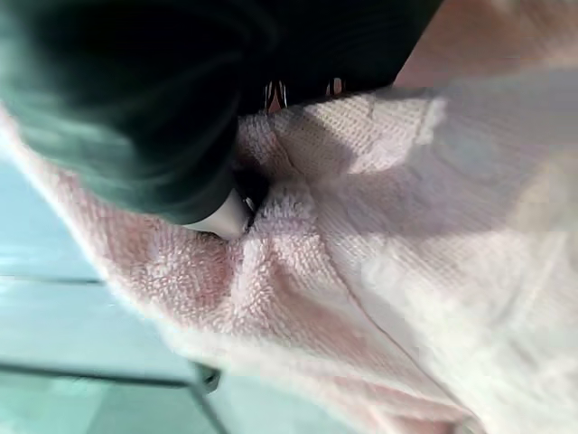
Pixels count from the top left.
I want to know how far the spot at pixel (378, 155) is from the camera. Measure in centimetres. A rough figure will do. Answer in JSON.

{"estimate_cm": 8}

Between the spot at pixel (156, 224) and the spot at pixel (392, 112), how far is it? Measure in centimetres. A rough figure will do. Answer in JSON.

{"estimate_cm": 7}

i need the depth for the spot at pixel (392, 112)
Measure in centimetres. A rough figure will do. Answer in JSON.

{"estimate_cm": 7}

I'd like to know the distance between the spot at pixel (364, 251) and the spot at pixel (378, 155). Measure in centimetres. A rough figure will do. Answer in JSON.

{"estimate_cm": 3}

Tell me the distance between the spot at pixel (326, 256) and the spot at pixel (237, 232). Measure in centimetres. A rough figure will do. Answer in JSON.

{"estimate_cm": 3}

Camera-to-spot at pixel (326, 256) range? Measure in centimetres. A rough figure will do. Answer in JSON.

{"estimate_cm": 8}

